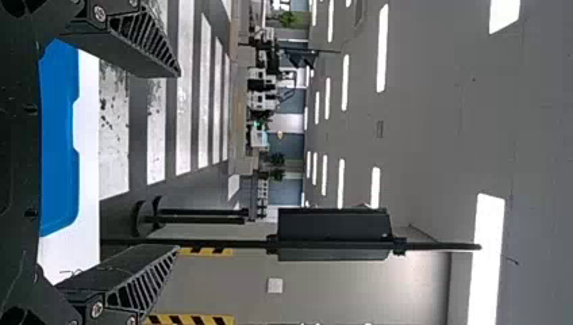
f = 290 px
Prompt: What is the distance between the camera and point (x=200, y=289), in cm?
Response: Approximately 248 centimeters

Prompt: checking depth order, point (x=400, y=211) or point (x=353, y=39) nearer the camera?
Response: Point (x=400, y=211)

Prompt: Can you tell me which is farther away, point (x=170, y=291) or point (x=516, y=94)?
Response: Point (x=170, y=291)

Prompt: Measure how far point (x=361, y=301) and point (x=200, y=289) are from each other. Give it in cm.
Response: Approximately 139 centimeters

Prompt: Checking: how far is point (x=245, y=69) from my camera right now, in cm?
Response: Approximately 773 centimeters

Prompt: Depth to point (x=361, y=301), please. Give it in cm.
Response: Approximately 254 centimeters

